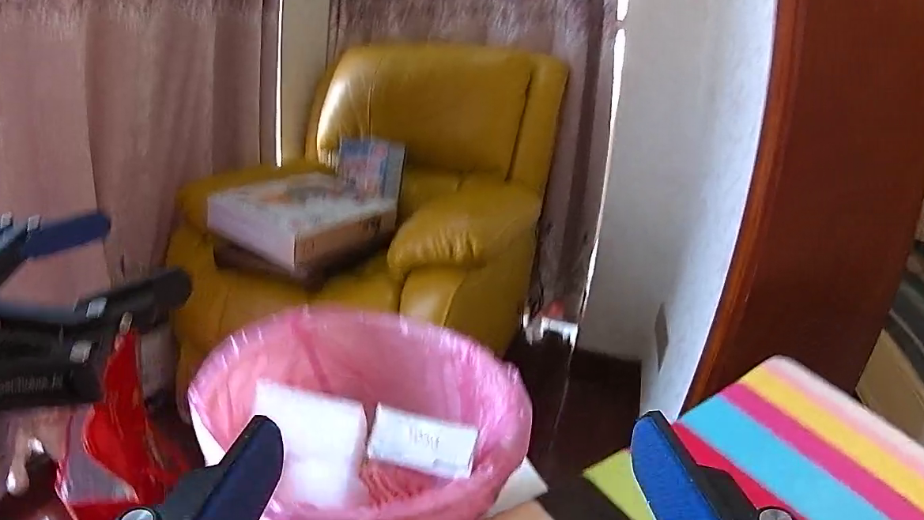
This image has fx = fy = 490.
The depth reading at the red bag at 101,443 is 63.5 cm.
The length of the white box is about 6.8 cm.
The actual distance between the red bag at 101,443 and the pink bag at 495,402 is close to 71.6 cm.
